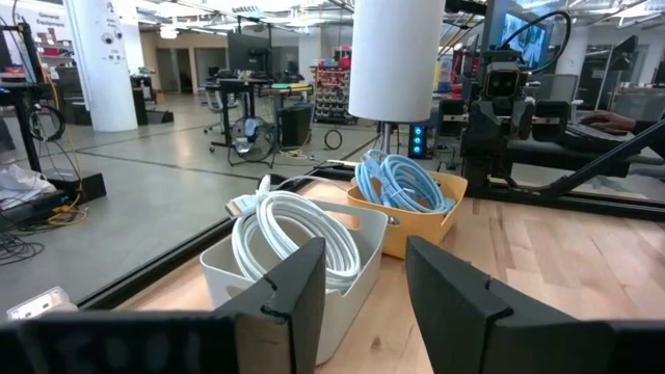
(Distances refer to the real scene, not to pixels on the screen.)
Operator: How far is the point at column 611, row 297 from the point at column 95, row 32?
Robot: I'd say 482.1 centimetres.
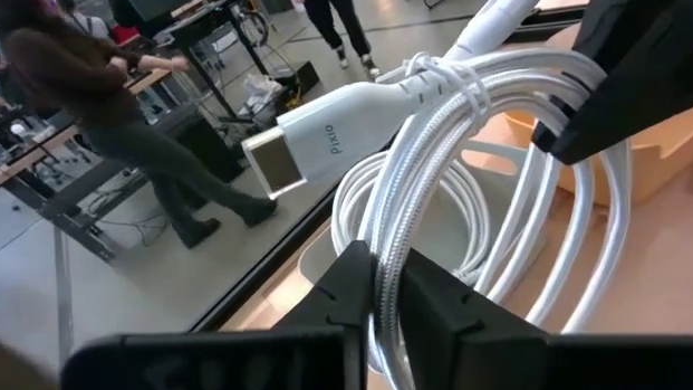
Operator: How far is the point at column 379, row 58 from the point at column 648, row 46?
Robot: I'd say 354.2 centimetres.
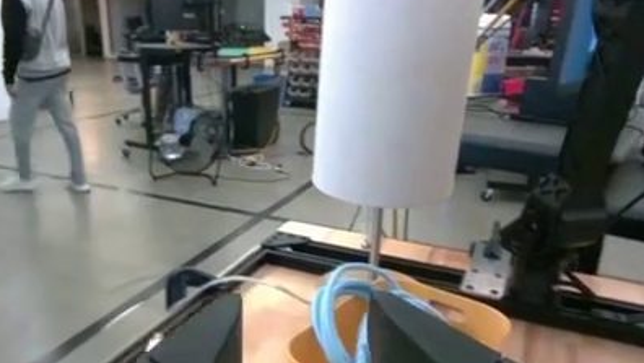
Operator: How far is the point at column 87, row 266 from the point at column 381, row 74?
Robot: I'd say 266.6 centimetres.
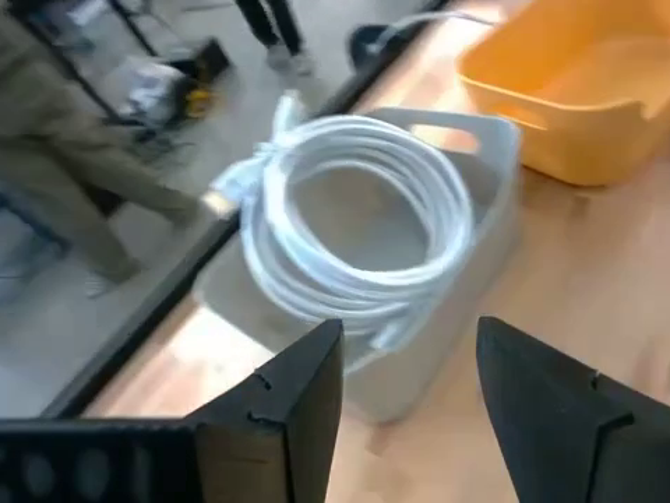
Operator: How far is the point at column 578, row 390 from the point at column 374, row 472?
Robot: I'd say 21.4 centimetres.
